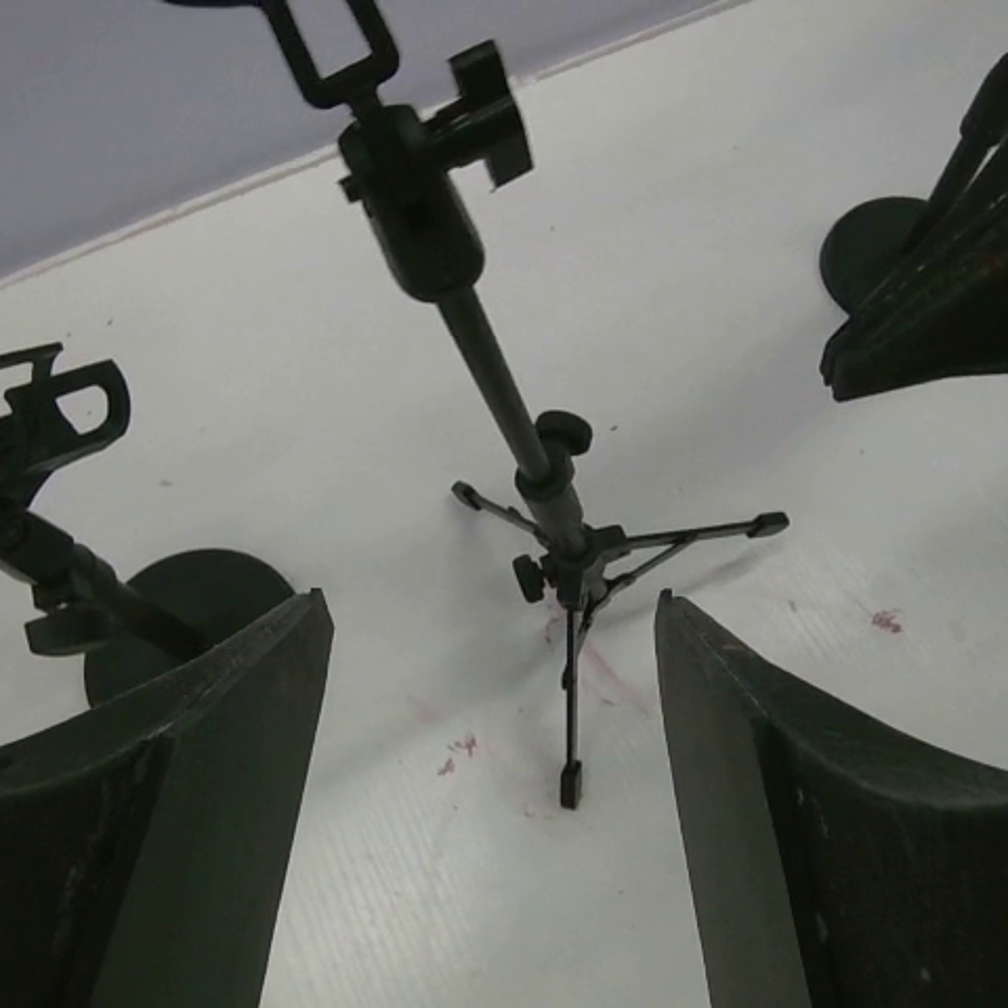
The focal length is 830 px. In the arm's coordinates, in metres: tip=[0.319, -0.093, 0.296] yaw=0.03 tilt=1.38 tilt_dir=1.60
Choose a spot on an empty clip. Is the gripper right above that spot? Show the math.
Empty clip: pixel (28, 410)
Spot straight below the gripper: (528, 831)
Error right in the picture ≈ -0.158 m
Error up in the picture ≈ 0.103 m
Picture right, in the arm's axes = (cos(yaw), sin(yaw)) = (cos(0.03), sin(0.03)) = (1.000, 0.030)
Picture up, in the arm's axes = (-sin(yaw), cos(yaw)) = (-0.030, 1.000)
Move = error right × picture right + error up × picture up = -0.158 × (1.000, 0.030) + 0.103 × (-0.030, 1.000) = (-0.161, 0.098) m
Target = tip + move = (0.319, -0.093) + (-0.161, 0.098) = (0.158, 0.005) m
Distance to move = √((-0.161)² + 0.098²) = 0.188 m
Lined up (within 0.02 m)? 0.188 ≥ 0.02, so no
